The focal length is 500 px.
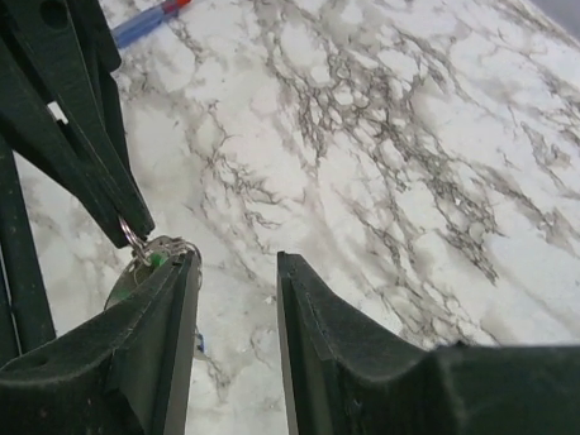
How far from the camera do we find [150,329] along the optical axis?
0.320ft

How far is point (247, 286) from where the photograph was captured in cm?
44.0

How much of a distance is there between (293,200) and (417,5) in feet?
1.22

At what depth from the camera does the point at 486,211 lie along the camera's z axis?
51.4 centimetres

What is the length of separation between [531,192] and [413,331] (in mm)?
214

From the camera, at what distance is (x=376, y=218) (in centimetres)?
49.4

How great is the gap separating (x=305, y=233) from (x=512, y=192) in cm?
22.7

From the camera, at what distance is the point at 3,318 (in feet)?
1.31

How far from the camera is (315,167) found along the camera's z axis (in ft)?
1.69

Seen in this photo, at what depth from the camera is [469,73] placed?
0.62 meters

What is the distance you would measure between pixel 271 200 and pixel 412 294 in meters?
0.16

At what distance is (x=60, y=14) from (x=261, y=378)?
320mm

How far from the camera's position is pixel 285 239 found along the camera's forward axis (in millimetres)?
468

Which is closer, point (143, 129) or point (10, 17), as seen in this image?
point (10, 17)

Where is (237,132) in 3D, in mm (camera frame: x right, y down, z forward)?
(-57, -92, 528)

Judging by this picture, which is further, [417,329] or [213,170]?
[213,170]

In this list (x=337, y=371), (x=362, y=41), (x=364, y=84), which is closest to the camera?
(x=337, y=371)

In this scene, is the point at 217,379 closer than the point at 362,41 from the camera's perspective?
Yes

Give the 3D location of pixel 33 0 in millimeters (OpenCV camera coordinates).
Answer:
(-79, -67, 145)

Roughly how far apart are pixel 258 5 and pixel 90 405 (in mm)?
652

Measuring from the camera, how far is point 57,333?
398mm

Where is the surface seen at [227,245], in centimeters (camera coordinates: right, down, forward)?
(-5.8, 2.6, 45.8)

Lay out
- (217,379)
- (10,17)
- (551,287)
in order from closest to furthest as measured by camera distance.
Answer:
(10,17)
(217,379)
(551,287)
